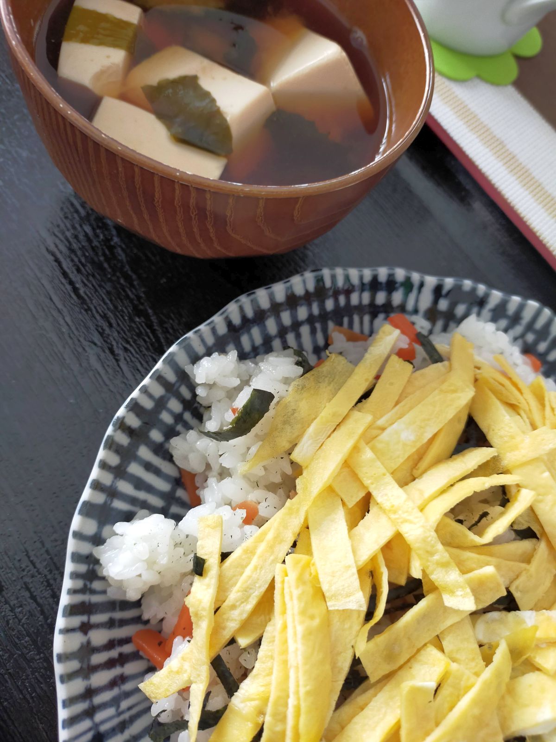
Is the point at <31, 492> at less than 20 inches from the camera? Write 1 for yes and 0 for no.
1

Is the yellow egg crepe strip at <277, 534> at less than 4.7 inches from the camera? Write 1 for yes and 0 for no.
0

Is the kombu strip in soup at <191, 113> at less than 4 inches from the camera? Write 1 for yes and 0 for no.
0

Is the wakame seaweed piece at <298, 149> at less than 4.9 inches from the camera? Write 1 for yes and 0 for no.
0

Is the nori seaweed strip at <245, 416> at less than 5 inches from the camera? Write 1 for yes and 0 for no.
0

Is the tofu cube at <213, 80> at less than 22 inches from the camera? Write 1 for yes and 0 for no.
1

